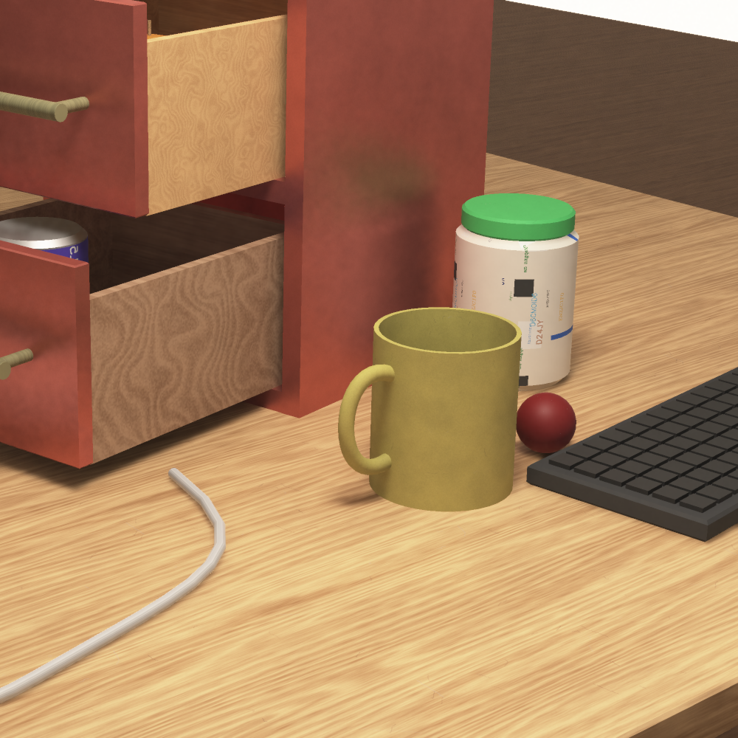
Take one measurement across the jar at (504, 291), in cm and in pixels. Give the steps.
Physical size ≈ 8.7 cm
Endpoints: (453, 289), (574, 294)
Apparent size = sqrt((574 - 453)^2 + (294 - 289)^2) = 121 px
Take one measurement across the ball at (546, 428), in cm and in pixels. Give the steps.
Physical size ≈ 3.9 cm
Endpoints: (546, 392), (546, 452)
Apparent size = 452 - 392 = 60 px
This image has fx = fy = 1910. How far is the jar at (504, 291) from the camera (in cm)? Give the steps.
Distance from the camera = focal length * physical size / apparent size = 1910 * 8.7 / 121 = 137.3 cm
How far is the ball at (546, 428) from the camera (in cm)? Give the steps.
Distance from the camera = focal length * physical size / apparent size = 1910 * 3.9 / 60 = 124.2 cm
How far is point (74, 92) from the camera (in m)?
1.16
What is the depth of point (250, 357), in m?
1.28
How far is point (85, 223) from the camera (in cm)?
138.9
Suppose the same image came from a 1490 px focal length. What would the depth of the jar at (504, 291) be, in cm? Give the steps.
Distance from the camera = focal length * physical size / apparent size = 1490 * 8.7 / 121 = 107.1 cm
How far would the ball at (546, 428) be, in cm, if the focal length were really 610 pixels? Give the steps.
Distance from the camera = focal length * physical size / apparent size = 610 * 3.9 / 60 = 39.6 cm
